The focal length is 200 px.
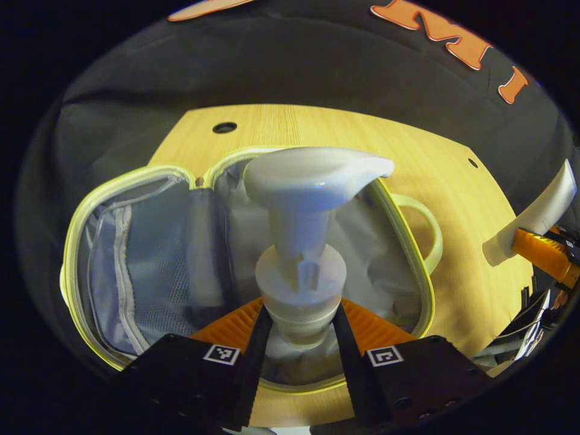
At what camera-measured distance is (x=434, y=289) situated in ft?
0.74

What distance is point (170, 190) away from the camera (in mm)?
219

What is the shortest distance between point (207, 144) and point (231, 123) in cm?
9.9

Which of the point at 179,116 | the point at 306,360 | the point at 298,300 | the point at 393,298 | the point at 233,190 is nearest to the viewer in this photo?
the point at 298,300

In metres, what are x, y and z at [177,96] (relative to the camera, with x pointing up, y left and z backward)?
(0.375, 0.315, -0.360)

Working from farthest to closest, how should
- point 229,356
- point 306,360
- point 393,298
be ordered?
point 393,298 → point 306,360 → point 229,356

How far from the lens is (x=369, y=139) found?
416 mm

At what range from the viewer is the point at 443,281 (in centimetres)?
23.2

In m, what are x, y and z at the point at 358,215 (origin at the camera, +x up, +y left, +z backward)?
(0.004, -0.096, -0.259)

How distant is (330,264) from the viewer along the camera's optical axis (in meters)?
0.10

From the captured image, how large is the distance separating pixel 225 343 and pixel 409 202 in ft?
0.93

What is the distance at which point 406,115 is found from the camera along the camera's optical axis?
473 millimetres

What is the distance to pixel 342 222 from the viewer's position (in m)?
0.26

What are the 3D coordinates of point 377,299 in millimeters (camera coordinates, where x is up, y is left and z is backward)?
(-117, -107, -203)

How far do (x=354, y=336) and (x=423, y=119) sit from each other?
0.75 meters

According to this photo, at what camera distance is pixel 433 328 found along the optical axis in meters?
0.19

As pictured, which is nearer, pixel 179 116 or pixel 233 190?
pixel 233 190

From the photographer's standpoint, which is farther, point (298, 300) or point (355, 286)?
point (355, 286)

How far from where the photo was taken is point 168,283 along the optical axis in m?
0.16

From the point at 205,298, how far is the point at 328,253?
0.12 metres

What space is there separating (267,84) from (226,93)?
0.11 meters

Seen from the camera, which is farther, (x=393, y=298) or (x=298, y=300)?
(x=393, y=298)

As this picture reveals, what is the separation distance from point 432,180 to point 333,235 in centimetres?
32.9
